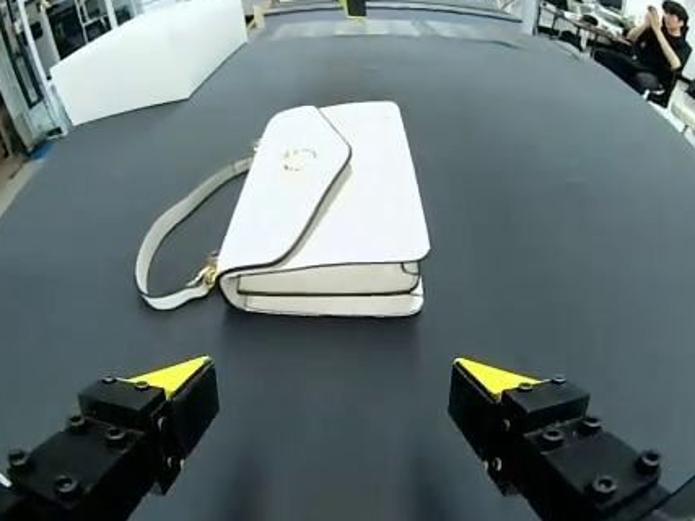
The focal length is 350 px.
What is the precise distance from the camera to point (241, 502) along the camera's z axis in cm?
16.2

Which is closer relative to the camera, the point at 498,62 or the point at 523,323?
the point at 523,323

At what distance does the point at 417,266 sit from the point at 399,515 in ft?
0.494

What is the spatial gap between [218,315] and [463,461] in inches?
7.86

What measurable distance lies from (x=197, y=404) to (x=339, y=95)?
1.582 feet

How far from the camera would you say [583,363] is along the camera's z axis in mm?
205

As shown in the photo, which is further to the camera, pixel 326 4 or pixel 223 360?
pixel 326 4

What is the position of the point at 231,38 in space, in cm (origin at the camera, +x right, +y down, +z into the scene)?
(-26.5, -51.6, 64.8)

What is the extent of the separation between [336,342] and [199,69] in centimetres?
57.1

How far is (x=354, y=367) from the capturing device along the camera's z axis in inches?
8.67

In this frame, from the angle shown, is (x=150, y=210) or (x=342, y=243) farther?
(x=150, y=210)

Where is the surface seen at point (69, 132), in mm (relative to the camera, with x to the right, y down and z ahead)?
(-584, -264, 511)

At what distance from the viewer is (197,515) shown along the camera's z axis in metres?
0.154

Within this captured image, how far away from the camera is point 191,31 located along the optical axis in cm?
47.1

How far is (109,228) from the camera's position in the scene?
0.315m

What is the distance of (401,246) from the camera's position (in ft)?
0.672

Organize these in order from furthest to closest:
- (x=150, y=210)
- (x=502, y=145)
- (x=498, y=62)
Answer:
(x=498, y=62), (x=502, y=145), (x=150, y=210)

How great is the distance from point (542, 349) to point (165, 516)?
0.281 meters

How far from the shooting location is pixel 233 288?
226 mm

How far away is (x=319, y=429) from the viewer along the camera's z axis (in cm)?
19.4

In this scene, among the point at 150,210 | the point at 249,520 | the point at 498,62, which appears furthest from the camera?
the point at 498,62

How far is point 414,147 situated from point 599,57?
2.287 meters

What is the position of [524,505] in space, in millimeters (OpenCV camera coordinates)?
(110, 151, 150)
